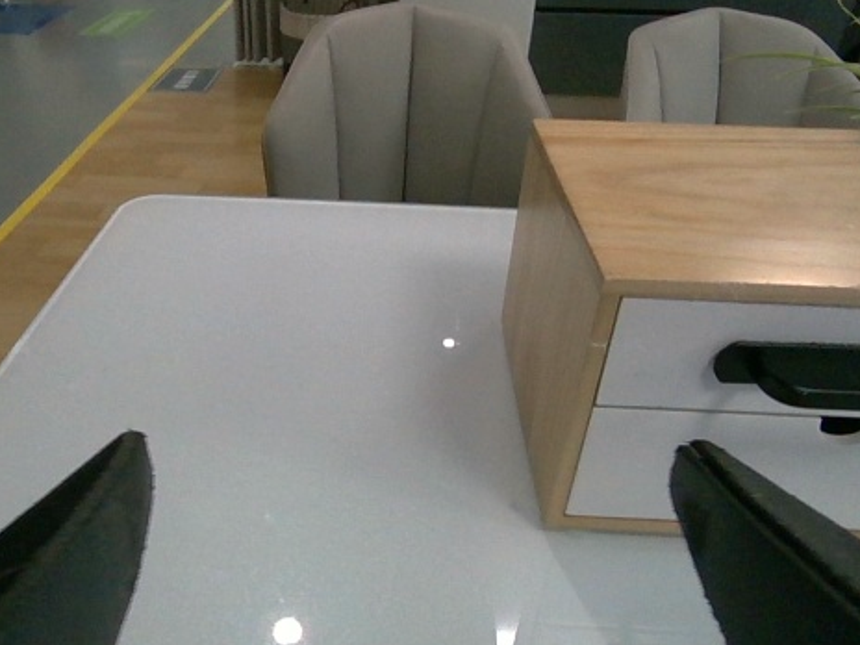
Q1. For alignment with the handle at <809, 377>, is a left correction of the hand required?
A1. No

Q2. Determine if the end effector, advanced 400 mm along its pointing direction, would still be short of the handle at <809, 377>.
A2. No

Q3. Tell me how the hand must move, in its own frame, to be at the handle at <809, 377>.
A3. Right 254 mm; down 171 mm; forward 258 mm

